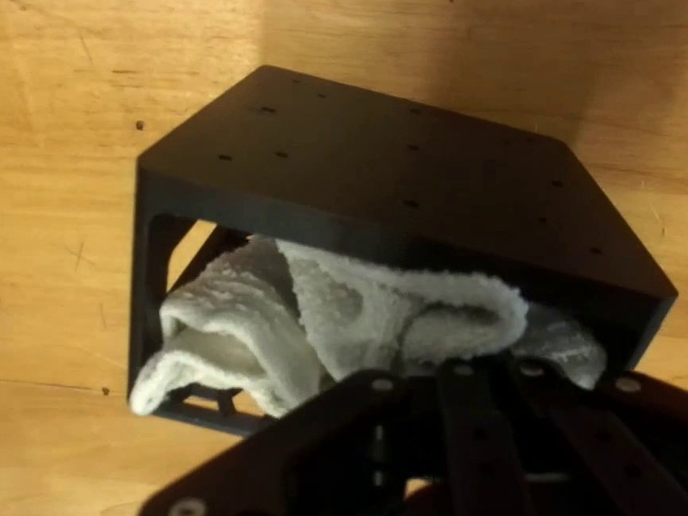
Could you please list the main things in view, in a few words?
Black open-sided box, whitish towel, clear crinkled plastic, wooden surface, dark gripper
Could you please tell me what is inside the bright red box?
The box is actually black, and it holds a whitish cloth and something that looks like clear plastic.
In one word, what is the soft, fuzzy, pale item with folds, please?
Towel
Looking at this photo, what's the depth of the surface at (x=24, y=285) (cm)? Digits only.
32.5
